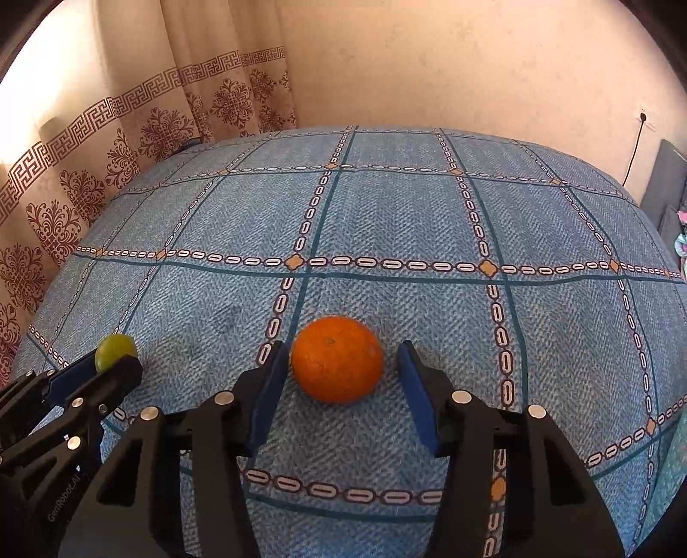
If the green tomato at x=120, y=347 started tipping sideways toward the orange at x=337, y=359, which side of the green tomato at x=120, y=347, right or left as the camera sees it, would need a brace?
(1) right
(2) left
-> 1
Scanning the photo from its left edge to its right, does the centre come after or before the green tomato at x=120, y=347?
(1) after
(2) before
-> 1
